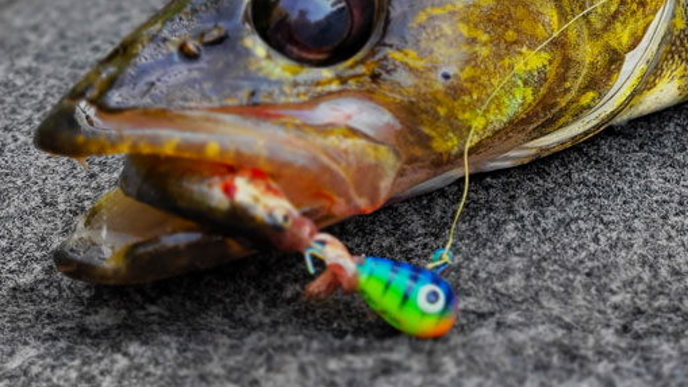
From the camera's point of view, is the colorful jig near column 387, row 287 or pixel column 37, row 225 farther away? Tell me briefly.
Pixel column 37, row 225, I'd say.
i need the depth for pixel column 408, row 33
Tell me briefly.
About 247 mm.
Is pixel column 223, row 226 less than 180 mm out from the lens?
no
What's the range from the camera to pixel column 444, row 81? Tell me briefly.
248 mm or so.
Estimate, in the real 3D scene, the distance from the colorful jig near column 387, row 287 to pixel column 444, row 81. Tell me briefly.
35 mm
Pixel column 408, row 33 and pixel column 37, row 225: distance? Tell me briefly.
roughly 88 mm
